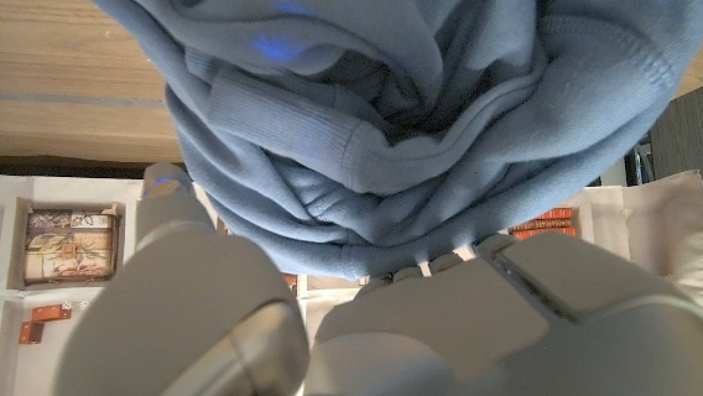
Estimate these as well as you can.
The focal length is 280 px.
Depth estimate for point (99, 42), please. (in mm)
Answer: The camera is 232 millimeters from point (99, 42).
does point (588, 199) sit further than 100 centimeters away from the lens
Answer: no
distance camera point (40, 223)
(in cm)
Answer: I'd estimate 47.5 centimeters.
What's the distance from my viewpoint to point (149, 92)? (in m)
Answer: It's about 0.302 meters away.
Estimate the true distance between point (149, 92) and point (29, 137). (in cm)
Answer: Approximately 29.7 centimeters.
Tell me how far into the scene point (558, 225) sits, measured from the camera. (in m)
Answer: Maybe 0.521 meters.
